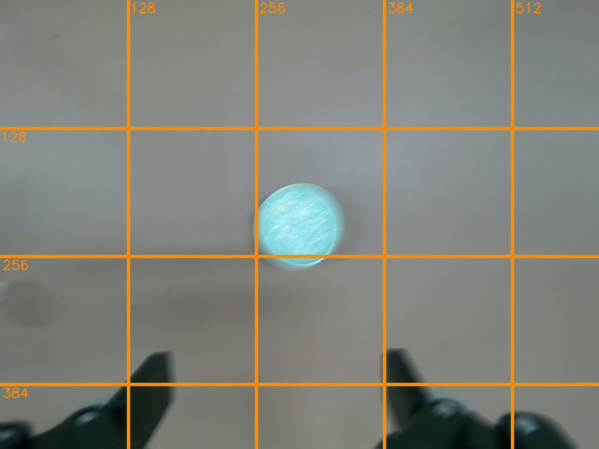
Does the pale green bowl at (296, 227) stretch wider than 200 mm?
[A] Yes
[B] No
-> B
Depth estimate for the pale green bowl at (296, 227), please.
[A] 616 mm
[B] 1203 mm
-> A
